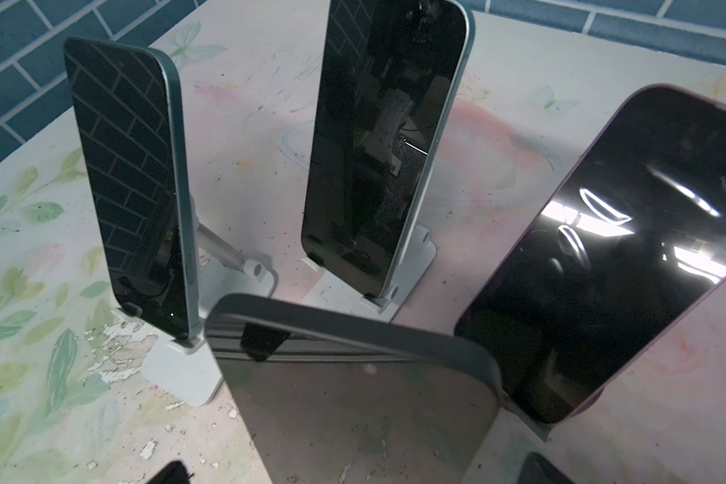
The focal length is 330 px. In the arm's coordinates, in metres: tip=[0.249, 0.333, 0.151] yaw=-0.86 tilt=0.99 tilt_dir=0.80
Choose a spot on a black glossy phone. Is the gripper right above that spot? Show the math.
Black glossy phone: at (398, 36)
Going straight down, the gripper lands at: (355, 473)
Gap right in the picture ≈ 0.025 m
Gap up in the picture ≈ 0.155 m
Picture right, in the arm's axes = (cos(yaw), sin(yaw)) = (cos(-0.86), sin(-0.86)) = (0.652, -0.758)
Picture up, in the arm's axes = (-sin(yaw), cos(yaw)) = (0.758, 0.652)
Move = gap right × picture right + gap up × picture up = 0.025 × (0.652, -0.758) + 0.155 × (0.758, 0.652) = (0.134, 0.082) m
Goal = tip + move = (0.249, 0.333) + (0.134, 0.082) = (0.383, 0.415) m
Length of the move = √(0.134² + 0.082²) = 0.157 m
Lined up (within 0.02 m)? 0.157 ≥ 0.02, so no
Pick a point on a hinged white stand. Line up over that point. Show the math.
Hinged white stand: at (333, 295)
Going straight down, the gripper lands at: (355, 473)
Gap right in the picture ≈ -0.030 m
Gap up in the picture ≈ 0.123 m
Picture right, in the arm's axes = (cos(yaw), sin(yaw)) = (cos(-0.86), sin(-0.86)) = (0.652, -0.758)
Picture up, in the arm's axes = (-sin(yaw), cos(yaw)) = (0.758, 0.652)
Move = gap right × picture right + gap up × picture up = -0.030 × (0.652, -0.758) + 0.123 × (0.758, 0.652) = (0.074, 0.103) m
Goal = tip + move = (0.249, 0.333) + (0.074, 0.103) = (0.323, 0.436) m
Length of the move = √(0.074² + 0.103²) = 0.127 m
Lined up to begin with (within 0.02 m)? 0.127 ≥ 0.02, so no
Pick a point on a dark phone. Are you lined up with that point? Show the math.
Dark phone: at (125, 80)
Going straight down, the gripper lands at: (355, 473)
Gap right in the picture ≈ -0.100 m
Gap up in the picture ≈ 0.147 m
Picture right, in the arm's axes = (cos(yaw), sin(yaw)) = (cos(-0.86), sin(-0.86)) = (0.652, -0.758)
Picture up, in the arm's axes = (-sin(yaw), cos(yaw)) = (0.758, 0.652)
Move = gap right × picture right + gap up × picture up = -0.100 × (0.652, -0.758) + 0.147 × (0.758, 0.652) = (0.046, 0.172) m
Goal = tip + move = (0.249, 0.333) + (0.046, 0.172) = (0.295, 0.505) m
Length of the move = √(0.046² + 0.172²) = 0.178 m
Lined up (within 0.02 m)? 0.178 ≥ 0.02, so no
